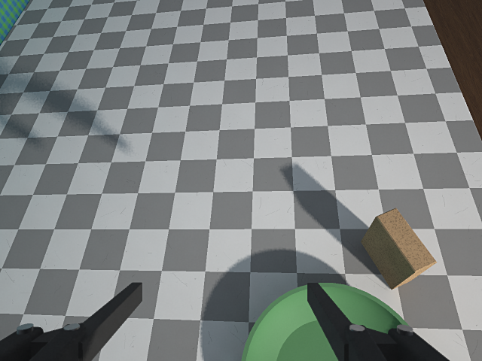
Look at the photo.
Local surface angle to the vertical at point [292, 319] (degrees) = 52
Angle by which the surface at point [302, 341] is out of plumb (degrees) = 90
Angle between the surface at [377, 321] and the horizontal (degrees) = 47
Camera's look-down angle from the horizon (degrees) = 59
